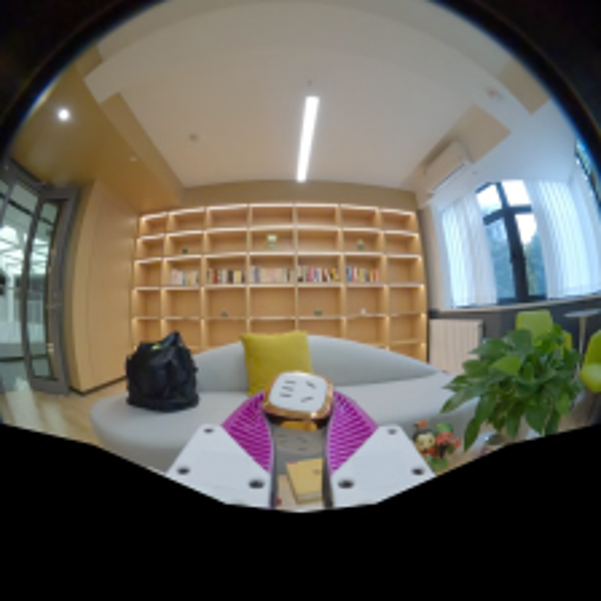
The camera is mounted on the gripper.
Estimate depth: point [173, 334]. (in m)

1.09 m

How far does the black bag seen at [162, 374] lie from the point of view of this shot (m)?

0.83 m

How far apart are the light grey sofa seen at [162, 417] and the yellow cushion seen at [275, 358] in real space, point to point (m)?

0.69 m

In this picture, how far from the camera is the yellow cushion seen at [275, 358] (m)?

1.26 m

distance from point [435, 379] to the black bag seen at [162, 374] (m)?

1.49 m

